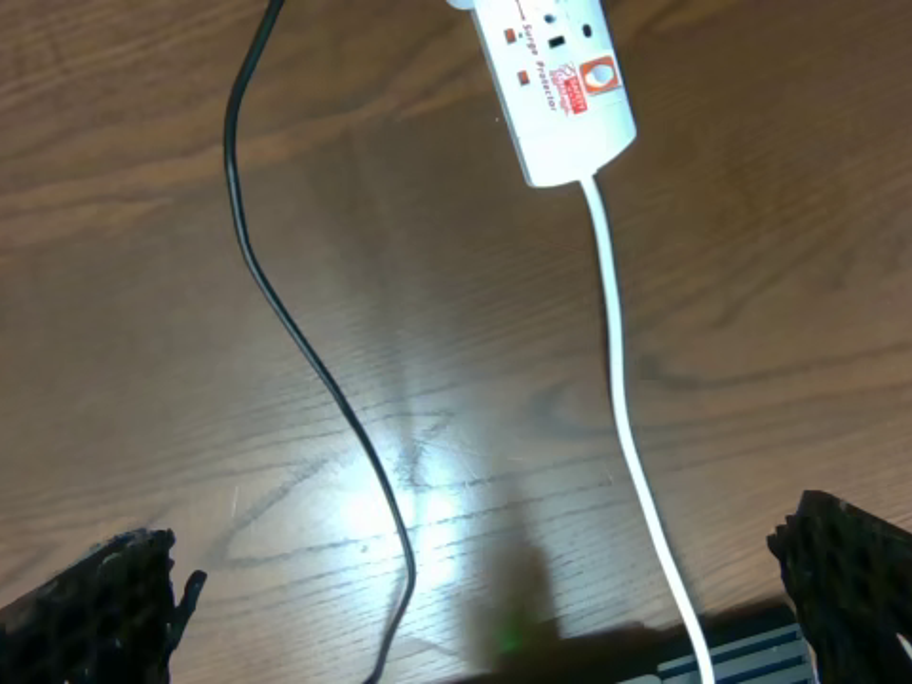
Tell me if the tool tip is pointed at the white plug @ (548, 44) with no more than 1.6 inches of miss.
Nope
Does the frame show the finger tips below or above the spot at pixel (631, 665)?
Above
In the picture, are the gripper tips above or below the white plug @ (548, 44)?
Below
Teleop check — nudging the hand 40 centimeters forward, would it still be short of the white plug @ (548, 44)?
Nope
